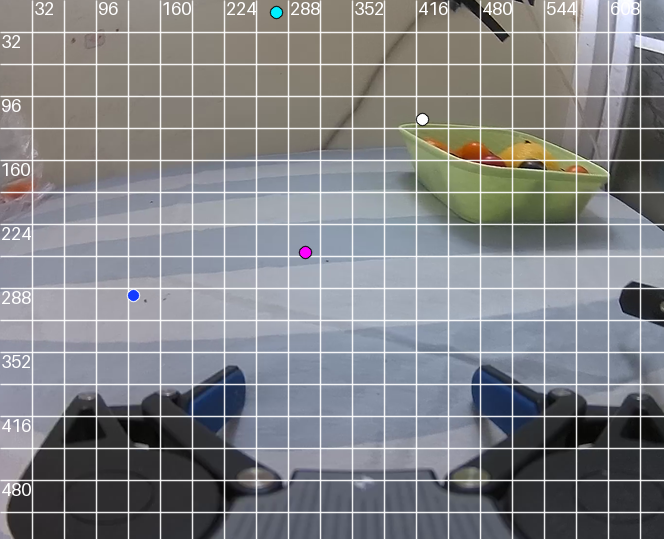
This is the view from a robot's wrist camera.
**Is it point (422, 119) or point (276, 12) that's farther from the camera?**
point (422, 119)

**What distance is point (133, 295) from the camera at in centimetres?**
20.8 centimetres

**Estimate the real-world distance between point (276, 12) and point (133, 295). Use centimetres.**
39.6 centimetres

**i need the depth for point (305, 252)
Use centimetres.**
24.1 centimetres

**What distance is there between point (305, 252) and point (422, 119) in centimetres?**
36.2 centimetres

